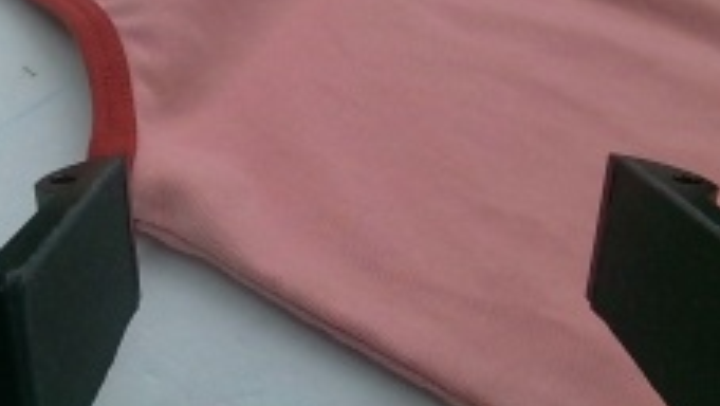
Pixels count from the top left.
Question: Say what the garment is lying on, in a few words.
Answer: On a pale, whitish surface.

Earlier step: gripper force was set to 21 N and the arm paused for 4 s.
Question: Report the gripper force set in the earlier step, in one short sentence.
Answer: The gripper force was set to 21 N.

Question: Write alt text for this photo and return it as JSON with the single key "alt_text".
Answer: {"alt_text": "A pink garment with red trim lies on a pale surface between two dark gripper fingers."}

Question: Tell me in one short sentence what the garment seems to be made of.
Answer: It seems to be made of a soft knit fabric, perhaps cotton jersey.

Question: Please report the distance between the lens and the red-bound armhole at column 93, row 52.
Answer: 167 millimetres.

